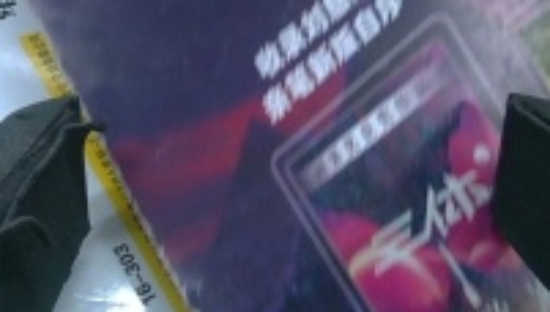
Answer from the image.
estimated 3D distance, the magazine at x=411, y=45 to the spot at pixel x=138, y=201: 6.0 centimeters
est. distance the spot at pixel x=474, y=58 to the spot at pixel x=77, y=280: 8.3 centimeters
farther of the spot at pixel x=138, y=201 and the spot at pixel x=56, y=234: The spot at pixel x=138, y=201
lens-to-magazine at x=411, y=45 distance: 11.3 centimeters
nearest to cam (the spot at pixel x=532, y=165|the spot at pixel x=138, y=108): The spot at pixel x=532, y=165
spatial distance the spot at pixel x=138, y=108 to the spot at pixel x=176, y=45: 1.4 centimeters
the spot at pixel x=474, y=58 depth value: 11.4 centimeters
